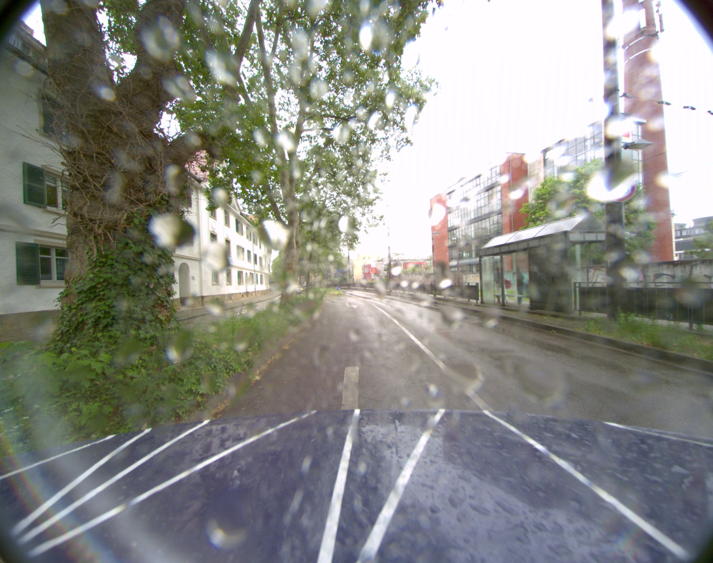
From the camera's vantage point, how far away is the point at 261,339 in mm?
5224

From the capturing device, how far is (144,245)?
3.19 m

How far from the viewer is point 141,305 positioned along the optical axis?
10.1 ft

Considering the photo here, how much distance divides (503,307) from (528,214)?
99.8 feet

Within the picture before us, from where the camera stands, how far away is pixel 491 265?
36.0 feet

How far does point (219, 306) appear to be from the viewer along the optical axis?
68.3 ft

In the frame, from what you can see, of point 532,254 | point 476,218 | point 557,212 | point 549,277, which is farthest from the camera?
point 476,218

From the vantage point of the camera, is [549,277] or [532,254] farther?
[532,254]

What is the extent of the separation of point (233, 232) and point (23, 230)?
18.4m

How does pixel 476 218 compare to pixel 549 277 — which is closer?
pixel 549 277

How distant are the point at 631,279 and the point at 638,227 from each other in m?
13.7

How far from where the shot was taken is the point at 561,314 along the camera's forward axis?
791 cm

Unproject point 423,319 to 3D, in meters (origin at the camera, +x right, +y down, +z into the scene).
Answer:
(2.69, 1.44, 10.29)

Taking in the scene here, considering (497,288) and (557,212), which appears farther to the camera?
(557,212)

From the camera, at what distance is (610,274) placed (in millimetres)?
14493

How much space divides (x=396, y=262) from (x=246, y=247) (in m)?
52.4

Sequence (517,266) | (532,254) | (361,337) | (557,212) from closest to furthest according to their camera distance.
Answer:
(361,337)
(532,254)
(517,266)
(557,212)

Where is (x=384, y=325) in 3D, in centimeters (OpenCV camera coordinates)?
(98, 153, 940)

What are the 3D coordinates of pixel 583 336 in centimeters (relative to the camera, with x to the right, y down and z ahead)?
(550, 126, 611)

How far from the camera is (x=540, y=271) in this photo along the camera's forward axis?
8.59 meters

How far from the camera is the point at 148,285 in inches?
125

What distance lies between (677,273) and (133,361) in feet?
64.6

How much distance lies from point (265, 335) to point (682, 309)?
29.5 ft
